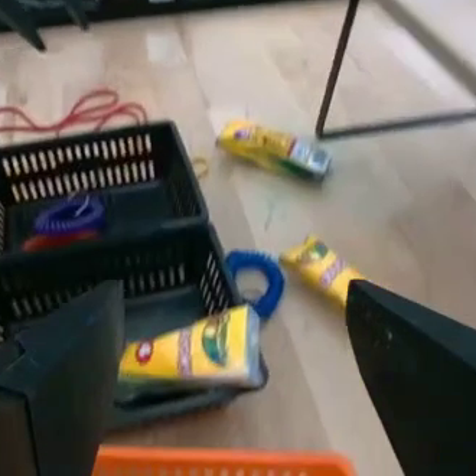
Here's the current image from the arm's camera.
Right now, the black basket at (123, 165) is 11.3 inches from the gripper tips.
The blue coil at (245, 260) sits 13.2 inches from the camera.
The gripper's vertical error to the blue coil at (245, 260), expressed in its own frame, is 3.6 inches down.
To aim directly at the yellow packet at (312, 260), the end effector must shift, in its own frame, down.
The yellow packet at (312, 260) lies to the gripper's right.
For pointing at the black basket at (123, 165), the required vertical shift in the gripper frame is down.
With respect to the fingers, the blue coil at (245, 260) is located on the right.
